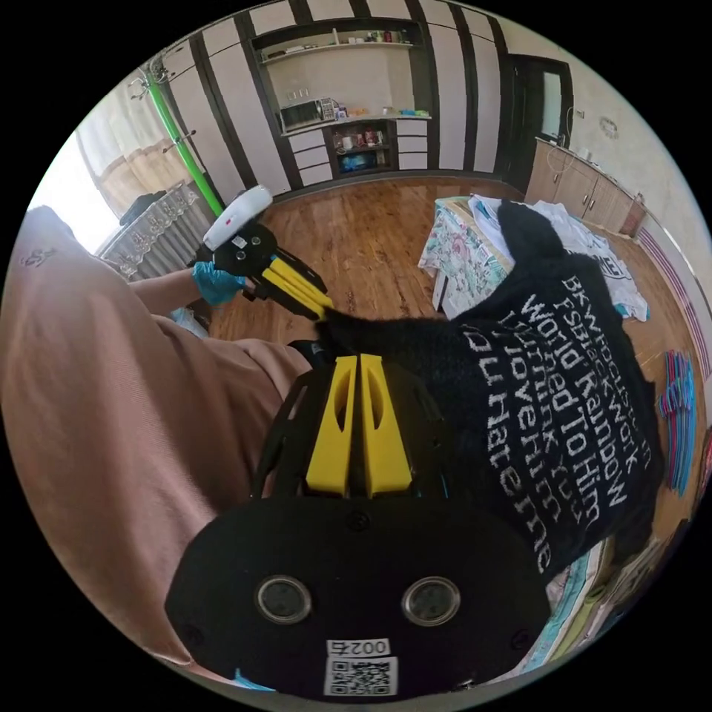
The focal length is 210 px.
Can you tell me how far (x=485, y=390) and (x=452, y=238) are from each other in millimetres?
693

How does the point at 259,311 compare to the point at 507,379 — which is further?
the point at 259,311

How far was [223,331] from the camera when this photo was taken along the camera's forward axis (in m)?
1.411

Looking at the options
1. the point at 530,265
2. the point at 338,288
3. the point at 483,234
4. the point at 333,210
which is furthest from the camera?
the point at 333,210

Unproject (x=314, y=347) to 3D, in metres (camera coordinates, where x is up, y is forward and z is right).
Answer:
(0.015, 0.281, -0.060)

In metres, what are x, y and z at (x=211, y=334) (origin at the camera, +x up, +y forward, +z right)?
(0.194, 1.414, -1.166)

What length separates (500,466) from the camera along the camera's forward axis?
0.735 feet

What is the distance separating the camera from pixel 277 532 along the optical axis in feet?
0.131

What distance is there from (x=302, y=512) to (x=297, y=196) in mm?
3505

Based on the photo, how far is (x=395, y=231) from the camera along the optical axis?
166.3 cm

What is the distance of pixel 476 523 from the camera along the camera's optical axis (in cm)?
4.1

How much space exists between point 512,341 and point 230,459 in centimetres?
41.0

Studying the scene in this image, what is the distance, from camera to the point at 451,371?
0.249 metres

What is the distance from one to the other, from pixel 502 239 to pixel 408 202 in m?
2.013

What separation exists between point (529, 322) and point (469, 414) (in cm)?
31.4

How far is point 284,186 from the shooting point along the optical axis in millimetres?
2274

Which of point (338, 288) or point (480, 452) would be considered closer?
point (480, 452)

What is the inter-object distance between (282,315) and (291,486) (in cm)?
143.4

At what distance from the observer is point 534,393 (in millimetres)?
267

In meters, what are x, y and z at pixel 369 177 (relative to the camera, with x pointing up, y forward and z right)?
(2.611, 2.325, 0.180)

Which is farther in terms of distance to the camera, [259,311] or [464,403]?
[259,311]

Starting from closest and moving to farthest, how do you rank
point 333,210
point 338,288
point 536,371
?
point 536,371 < point 338,288 < point 333,210

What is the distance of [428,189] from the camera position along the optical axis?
2.095m
